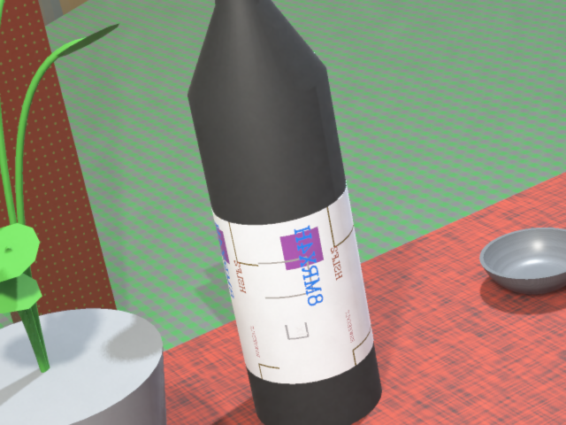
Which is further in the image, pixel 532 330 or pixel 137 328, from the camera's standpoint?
pixel 532 330

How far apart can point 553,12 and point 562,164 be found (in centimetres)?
105.8

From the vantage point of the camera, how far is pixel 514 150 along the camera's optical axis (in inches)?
128.81

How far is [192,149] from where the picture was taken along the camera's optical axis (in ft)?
11.925

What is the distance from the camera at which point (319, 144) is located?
88.4 cm

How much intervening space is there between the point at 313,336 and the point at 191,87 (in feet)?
0.578

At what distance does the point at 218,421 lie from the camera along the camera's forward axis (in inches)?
38.94

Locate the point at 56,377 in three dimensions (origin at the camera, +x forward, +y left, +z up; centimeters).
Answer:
(82.6, 12.9, -9.4)

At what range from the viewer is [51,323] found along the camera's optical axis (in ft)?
2.913

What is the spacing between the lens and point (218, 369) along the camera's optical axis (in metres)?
1.052

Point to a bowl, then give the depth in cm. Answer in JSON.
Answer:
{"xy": [527, 260], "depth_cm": 110.7}

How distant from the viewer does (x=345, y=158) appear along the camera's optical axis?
3408 millimetres

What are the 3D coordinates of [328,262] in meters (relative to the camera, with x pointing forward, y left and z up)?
(0.910, -0.029, -0.031)

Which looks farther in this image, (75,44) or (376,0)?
(376,0)

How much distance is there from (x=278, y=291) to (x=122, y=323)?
0.337 feet

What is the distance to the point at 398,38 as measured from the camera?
4.137 metres

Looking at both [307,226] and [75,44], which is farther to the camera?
[307,226]

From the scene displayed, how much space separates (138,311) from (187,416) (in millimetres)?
1896
